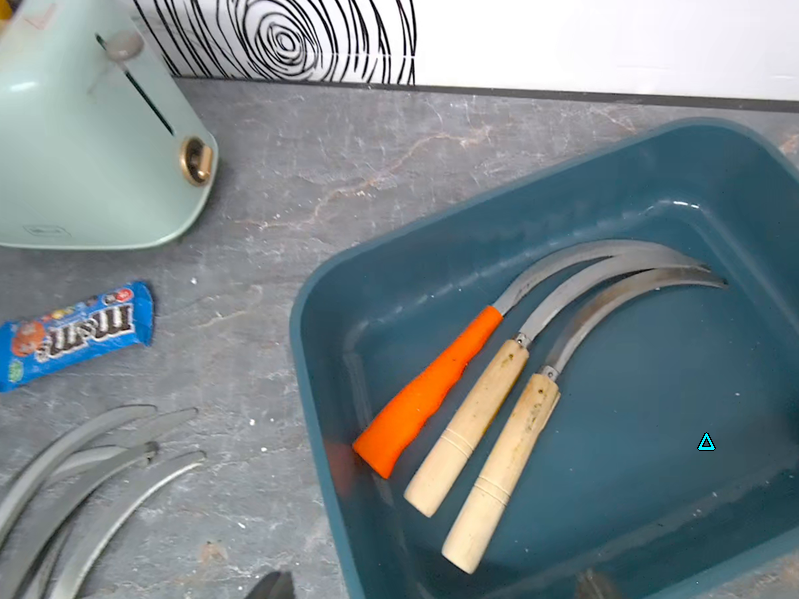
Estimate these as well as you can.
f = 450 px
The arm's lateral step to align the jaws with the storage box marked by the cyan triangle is 18.0 cm to the right.
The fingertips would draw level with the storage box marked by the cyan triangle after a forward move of 17.9 cm.
